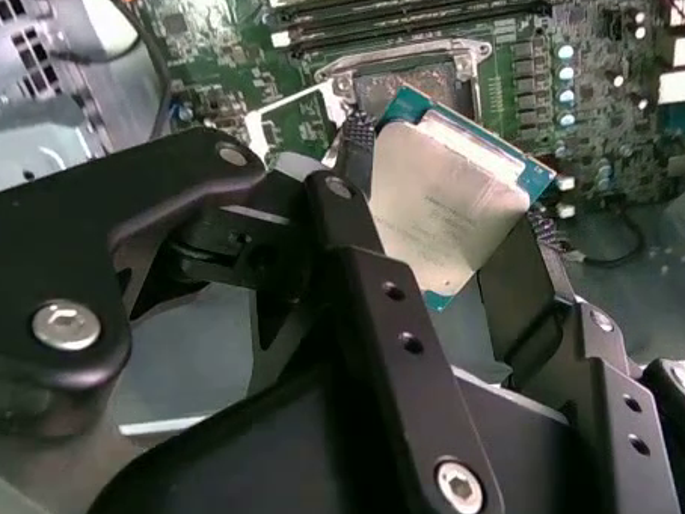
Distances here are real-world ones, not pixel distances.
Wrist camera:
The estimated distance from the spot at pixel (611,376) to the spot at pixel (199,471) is 0.067 meters.
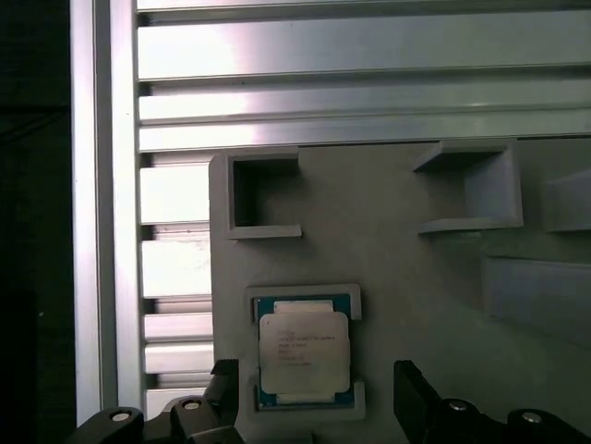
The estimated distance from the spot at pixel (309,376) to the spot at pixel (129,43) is 0.203 meters.
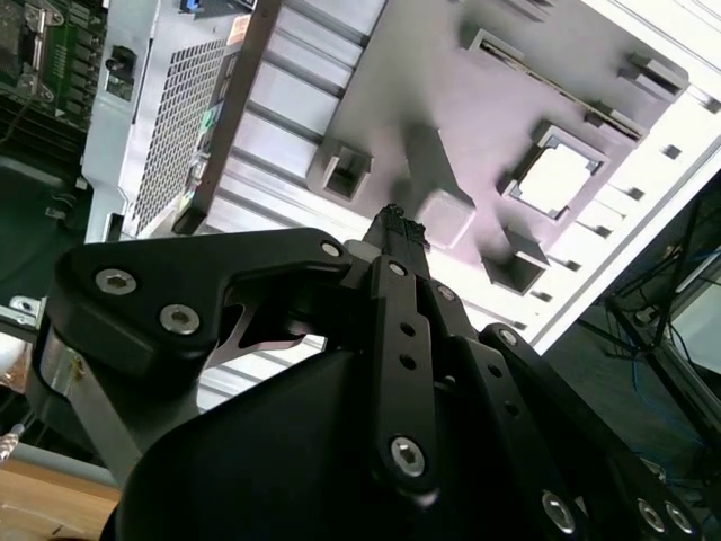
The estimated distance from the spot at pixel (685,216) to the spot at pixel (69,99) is 1.485 meters.
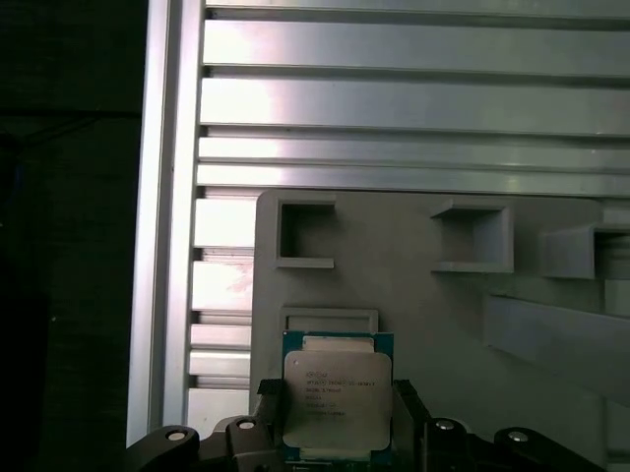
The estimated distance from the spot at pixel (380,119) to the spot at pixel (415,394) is 0.174 meters.
